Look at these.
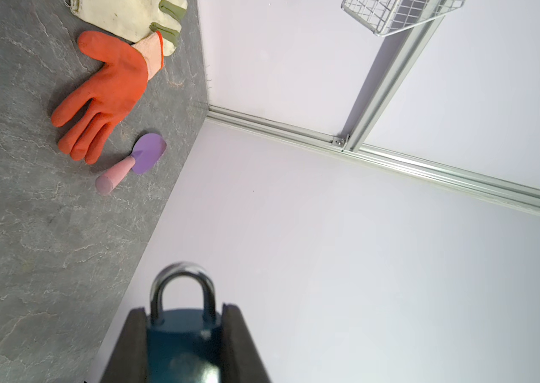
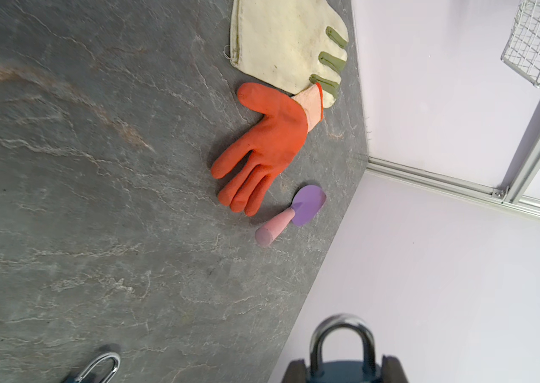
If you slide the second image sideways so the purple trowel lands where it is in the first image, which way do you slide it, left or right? left
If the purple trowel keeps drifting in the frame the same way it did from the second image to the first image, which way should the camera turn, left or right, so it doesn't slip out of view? left
